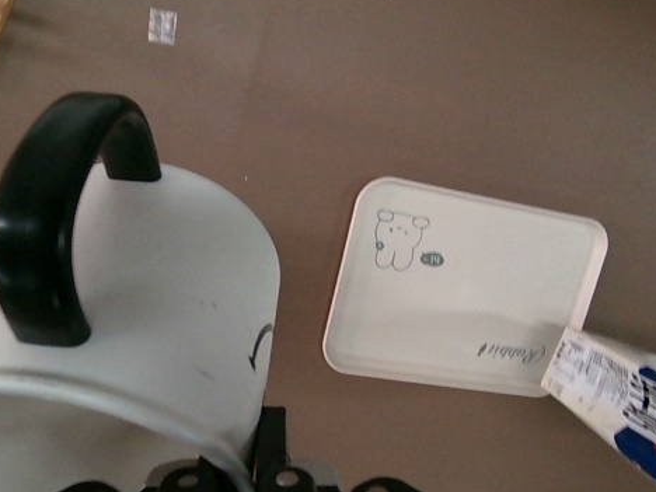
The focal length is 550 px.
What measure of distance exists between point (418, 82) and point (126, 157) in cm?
46.3

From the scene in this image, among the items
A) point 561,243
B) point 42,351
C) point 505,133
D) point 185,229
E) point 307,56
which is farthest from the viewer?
point 561,243

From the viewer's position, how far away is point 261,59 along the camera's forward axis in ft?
1.69

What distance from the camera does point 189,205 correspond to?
0.500ft

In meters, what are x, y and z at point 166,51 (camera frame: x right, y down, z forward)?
(-0.152, -0.183, 0.493)

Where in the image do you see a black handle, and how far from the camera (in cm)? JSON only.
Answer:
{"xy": [58, 217], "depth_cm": 9.2}

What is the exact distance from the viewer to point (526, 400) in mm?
678

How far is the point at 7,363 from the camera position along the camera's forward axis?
0.10 m

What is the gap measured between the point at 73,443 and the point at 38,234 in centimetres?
11.3

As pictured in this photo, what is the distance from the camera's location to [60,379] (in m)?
0.10

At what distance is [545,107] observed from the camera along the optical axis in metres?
0.60

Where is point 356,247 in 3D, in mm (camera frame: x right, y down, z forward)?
(29, 1, 578)

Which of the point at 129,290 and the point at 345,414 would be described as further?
the point at 345,414

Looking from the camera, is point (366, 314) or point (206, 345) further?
point (366, 314)

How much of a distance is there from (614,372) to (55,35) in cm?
62.6

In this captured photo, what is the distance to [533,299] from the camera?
64.4 centimetres

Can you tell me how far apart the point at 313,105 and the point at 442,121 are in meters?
0.14

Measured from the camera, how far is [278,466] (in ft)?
0.41
